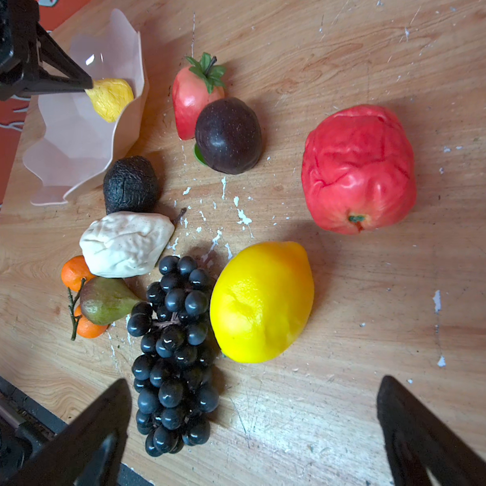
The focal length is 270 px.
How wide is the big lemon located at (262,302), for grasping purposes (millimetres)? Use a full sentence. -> From the image, the width of the big lemon located at (262,302) is estimated at 71 mm.
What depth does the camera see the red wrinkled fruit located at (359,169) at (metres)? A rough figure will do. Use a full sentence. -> Looking through the camera, the red wrinkled fruit located at (359,169) is about 0.14 m away.
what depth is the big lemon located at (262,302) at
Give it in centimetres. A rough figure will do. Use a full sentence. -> The depth of the big lemon located at (262,302) is 17 cm.
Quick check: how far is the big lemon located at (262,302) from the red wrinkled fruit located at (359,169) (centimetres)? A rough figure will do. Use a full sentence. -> The vector from the big lemon located at (262,302) to the red wrinkled fruit located at (359,169) has a length of 9 cm.
